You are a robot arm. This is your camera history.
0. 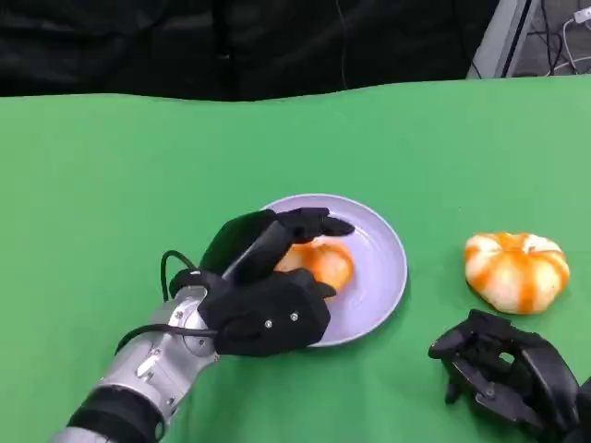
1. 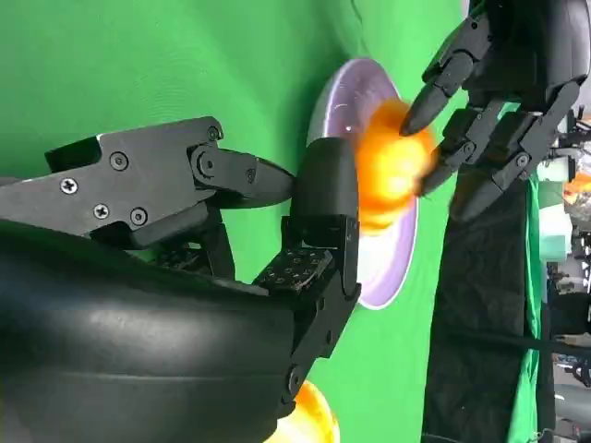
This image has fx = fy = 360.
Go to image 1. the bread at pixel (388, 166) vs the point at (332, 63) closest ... The bread at pixel (388, 166)
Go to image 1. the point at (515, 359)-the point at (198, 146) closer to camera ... The point at (198, 146)
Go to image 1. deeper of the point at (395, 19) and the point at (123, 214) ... The point at (395, 19)
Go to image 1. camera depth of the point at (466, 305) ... 103 centimeters
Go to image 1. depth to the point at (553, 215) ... 112 centimeters
